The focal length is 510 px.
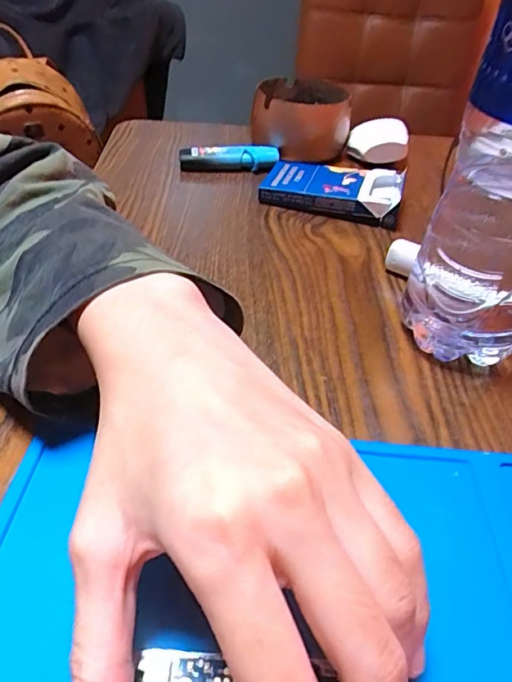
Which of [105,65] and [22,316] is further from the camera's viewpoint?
[105,65]

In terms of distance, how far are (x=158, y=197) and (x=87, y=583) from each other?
12.71 inches

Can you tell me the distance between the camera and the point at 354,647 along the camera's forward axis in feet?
0.377

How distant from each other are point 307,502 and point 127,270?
115 millimetres

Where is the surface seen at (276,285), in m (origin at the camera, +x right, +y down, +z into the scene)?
(0.013, -0.034, 0.314)

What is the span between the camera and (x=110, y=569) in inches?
5.52

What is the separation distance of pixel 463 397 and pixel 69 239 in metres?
0.197

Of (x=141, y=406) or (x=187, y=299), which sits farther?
(x=187, y=299)

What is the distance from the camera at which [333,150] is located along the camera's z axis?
0.478 metres

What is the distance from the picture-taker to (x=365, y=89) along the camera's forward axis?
3.805 feet

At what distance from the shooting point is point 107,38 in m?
1.056

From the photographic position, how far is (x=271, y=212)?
0.383 m

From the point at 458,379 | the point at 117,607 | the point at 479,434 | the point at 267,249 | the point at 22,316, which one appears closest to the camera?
the point at 117,607

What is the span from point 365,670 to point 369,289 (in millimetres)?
234

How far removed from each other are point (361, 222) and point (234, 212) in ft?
0.309

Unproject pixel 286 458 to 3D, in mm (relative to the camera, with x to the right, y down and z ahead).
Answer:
(8, 30, 129)

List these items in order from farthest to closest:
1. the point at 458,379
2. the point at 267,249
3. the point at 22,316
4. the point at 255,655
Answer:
the point at 267,249, the point at 458,379, the point at 22,316, the point at 255,655

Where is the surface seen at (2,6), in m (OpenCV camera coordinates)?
(-0.451, -0.597, 0.912)

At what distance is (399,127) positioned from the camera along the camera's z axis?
0.469 metres

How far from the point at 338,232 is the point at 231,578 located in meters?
0.291

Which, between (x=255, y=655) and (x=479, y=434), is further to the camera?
(x=479, y=434)

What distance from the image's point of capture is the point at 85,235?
0.701ft

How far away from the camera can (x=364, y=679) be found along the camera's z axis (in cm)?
11.4
